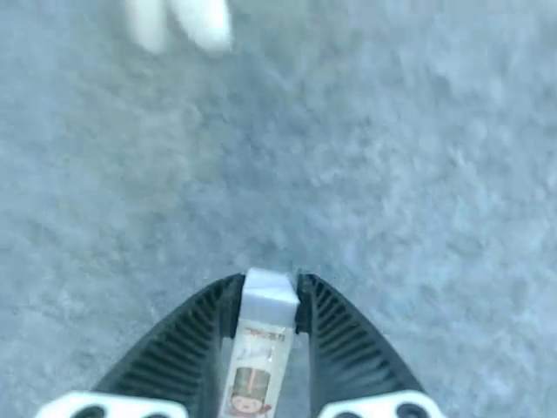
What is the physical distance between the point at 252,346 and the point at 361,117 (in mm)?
98

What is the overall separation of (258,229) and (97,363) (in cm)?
9.0

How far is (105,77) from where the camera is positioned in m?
0.197

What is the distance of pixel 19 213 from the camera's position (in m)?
0.194

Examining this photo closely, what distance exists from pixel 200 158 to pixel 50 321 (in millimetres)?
100

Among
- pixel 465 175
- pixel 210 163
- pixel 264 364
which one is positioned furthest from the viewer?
pixel 210 163

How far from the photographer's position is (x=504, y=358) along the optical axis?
0.434ft

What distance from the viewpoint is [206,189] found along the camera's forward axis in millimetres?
172

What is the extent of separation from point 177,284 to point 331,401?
0.343 feet

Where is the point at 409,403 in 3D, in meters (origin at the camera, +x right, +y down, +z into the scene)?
(0.023, 0.037, 0.076)

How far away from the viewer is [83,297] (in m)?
0.176

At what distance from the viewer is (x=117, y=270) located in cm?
17.5

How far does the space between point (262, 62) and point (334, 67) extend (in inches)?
1.31

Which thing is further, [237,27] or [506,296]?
[237,27]

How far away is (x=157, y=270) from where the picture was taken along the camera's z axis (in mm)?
170

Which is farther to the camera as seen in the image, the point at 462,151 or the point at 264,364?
the point at 462,151

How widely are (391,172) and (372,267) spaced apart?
3.8cm

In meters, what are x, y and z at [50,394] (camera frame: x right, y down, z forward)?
(-0.103, 0.080, 0.170)

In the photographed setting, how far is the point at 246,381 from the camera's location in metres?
0.122

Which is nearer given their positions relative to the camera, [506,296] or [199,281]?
[506,296]

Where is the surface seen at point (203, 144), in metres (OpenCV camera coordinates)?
(-0.039, -0.029, 0.177)

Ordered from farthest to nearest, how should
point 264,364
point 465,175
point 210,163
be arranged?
1. point 210,163
2. point 465,175
3. point 264,364

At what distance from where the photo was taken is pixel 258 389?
0.122 metres
